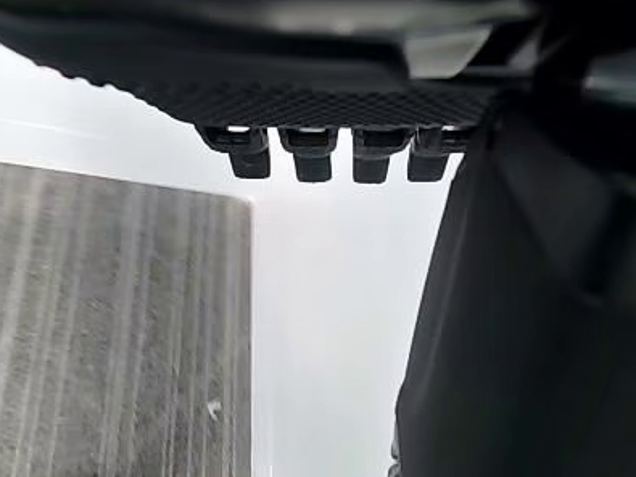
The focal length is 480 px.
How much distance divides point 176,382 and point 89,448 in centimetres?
11.4

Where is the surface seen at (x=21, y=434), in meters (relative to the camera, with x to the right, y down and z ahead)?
(-0.320, 0.211, 0.526)

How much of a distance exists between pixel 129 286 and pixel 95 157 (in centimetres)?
17.1

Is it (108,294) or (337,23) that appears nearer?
(337,23)

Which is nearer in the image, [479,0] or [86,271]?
[479,0]

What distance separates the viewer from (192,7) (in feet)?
0.163

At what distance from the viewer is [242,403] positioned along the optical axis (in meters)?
0.617

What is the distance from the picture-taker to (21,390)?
1.778 ft

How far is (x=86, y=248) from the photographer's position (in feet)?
2.054

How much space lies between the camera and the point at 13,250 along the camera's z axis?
23.48 inches

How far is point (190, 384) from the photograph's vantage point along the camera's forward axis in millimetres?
605

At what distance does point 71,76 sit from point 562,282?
61 millimetres

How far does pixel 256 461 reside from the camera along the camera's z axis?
56.6cm

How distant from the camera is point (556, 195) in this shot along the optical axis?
0.143 feet

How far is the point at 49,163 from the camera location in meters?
0.646

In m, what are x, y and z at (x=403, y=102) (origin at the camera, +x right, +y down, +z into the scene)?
(0.011, -0.017, 0.061)

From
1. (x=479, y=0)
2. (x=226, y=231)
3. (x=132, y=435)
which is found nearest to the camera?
(x=479, y=0)

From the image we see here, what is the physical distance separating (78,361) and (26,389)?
5.6 centimetres

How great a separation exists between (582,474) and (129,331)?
624mm

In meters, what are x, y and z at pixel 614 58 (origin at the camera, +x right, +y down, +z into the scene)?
(0.029, -0.018, 0.048)

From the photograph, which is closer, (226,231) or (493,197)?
(493,197)

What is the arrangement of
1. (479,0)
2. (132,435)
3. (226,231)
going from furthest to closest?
(226,231) → (132,435) → (479,0)
